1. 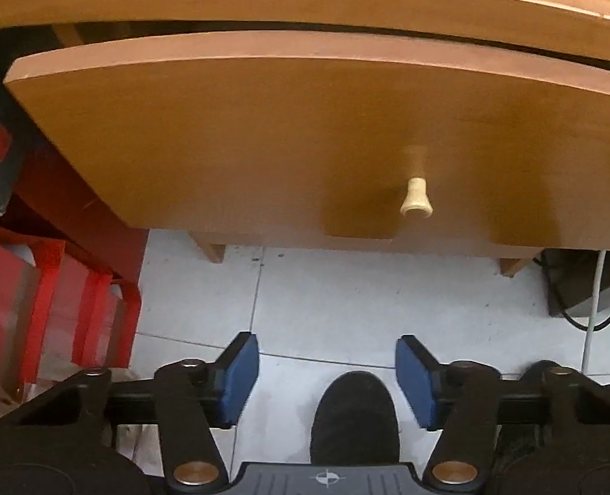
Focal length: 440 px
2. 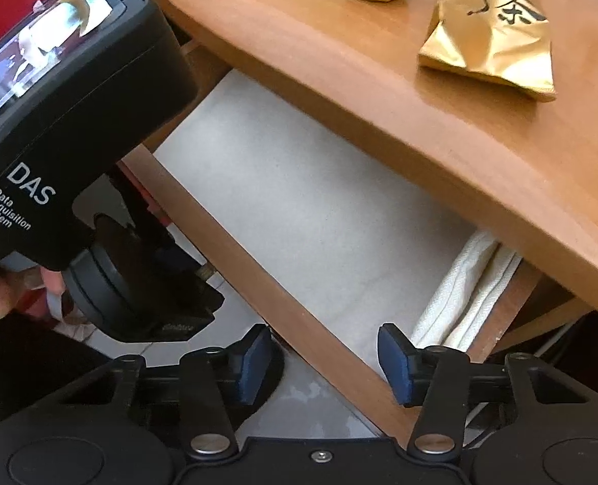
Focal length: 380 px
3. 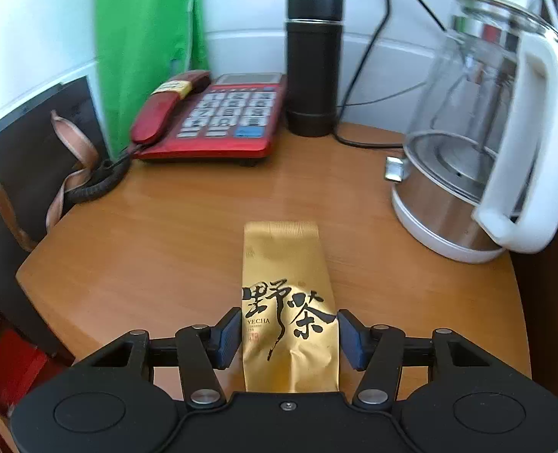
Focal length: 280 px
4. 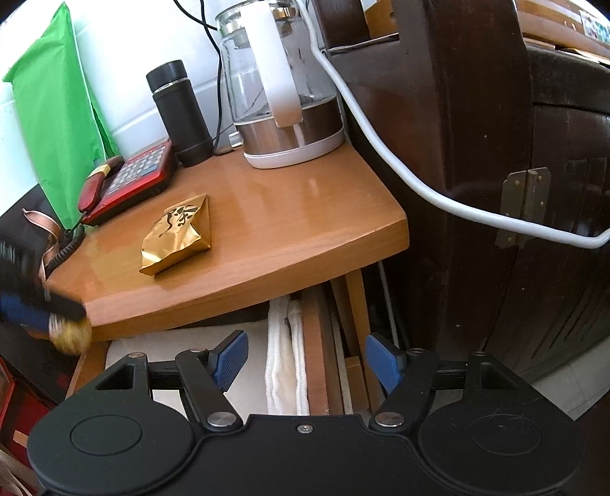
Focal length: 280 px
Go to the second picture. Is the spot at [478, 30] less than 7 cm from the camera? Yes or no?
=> no
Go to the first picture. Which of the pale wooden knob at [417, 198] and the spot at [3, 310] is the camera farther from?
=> spot at [3, 310]
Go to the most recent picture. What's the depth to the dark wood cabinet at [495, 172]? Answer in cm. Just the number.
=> 13.7
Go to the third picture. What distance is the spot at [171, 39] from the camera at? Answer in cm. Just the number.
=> 37.6
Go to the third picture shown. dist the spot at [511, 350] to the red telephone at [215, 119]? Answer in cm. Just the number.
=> 36.6
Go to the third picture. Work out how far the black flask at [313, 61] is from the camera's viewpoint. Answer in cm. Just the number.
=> 30.4
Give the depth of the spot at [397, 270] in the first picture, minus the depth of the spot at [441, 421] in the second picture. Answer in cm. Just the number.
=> 50.1
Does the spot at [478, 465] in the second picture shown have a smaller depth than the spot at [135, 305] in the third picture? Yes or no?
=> yes
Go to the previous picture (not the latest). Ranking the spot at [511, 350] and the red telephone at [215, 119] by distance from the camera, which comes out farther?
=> red telephone at [215, 119]
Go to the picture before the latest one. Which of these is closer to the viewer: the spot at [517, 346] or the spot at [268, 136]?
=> spot at [517, 346]
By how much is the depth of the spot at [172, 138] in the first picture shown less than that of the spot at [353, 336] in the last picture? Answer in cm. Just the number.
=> 13.2
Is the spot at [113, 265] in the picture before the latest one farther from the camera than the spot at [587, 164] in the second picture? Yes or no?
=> yes
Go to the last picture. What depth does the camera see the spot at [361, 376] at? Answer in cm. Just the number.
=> 35.0
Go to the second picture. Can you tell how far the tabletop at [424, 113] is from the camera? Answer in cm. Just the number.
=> 13.8
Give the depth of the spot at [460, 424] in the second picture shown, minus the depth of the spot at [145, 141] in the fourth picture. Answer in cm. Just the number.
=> -45.4
